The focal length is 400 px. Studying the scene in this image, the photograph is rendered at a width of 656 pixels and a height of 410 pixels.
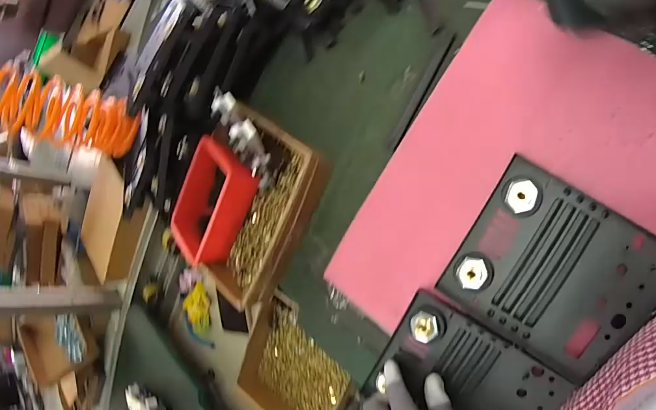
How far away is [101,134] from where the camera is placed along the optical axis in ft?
1.541

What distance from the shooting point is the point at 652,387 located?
0.598ft

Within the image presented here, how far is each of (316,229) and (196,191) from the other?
7.01 inches

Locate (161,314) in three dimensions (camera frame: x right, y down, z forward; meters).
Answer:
(-0.350, 0.225, 0.750)

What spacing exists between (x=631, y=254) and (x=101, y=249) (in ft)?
2.766

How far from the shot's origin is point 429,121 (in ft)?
1.303

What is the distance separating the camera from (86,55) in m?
0.840

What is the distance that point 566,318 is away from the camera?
0.307m

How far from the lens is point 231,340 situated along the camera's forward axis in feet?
2.257

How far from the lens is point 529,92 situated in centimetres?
34.4

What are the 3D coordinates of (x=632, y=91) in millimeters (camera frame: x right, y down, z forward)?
(287, -105, 288)

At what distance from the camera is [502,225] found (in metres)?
0.340

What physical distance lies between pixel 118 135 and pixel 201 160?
12.1 centimetres

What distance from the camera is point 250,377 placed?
0.600 meters

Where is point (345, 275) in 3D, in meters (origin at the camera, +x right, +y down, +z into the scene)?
(0.017, 0.078, 0.442)

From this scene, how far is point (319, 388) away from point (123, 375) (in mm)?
524
